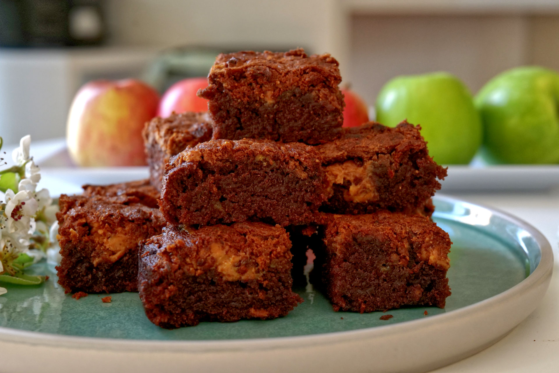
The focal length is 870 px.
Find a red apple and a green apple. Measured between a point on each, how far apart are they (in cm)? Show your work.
Red apple: pixel (109, 122), depth ≈ 56.6 cm
Green apple: pixel (434, 114), depth ≈ 53.9 cm
Difference across the image ≈ 20.6 cm
Depth difference = 56.6 − 53.9 = 2.7 cm
Distance = √(difference across the image² + depth difference²) = √(20.6² + 2.7²) = 20.8 cm
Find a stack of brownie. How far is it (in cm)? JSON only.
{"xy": [265, 203], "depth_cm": 33.4}
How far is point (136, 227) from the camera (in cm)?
35.2
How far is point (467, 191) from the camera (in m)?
0.529
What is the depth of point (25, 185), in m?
0.362
